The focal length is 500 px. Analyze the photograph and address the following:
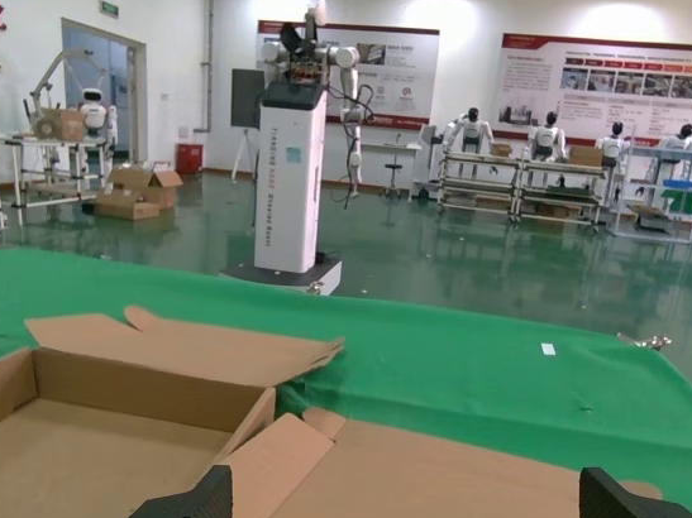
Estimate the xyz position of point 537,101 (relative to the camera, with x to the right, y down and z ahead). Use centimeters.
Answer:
(240.0, -197.7, 615.3)

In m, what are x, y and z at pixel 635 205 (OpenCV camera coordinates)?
(3.347, -0.622, 5.564)

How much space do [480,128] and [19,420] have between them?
6.13 metres

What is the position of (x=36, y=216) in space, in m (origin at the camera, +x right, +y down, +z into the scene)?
(-2.762, -0.376, 4.524)

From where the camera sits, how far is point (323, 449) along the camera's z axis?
43.0 centimetres

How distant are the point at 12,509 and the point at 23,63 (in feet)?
19.16

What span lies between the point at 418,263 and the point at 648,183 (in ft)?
11.25

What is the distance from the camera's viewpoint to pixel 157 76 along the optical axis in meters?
6.41

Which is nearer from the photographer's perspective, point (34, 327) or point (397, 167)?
point (34, 327)

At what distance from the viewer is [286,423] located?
0.42 m

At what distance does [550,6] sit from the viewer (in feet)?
19.43

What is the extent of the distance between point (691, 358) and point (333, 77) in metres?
2.50

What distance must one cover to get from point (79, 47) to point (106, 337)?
20.160 ft

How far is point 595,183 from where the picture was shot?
225.85 inches

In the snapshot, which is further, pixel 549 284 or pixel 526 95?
pixel 526 95

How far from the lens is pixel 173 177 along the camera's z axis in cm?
533.2

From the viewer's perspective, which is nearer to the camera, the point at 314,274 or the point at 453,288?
the point at 314,274

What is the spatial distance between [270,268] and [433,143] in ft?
13.84

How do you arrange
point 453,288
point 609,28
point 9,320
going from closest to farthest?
point 9,320 < point 453,288 < point 609,28

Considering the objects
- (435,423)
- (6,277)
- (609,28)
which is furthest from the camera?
(609,28)

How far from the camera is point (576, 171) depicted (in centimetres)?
558.8

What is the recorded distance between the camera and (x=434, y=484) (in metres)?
0.40

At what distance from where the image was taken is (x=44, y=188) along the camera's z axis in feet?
15.89
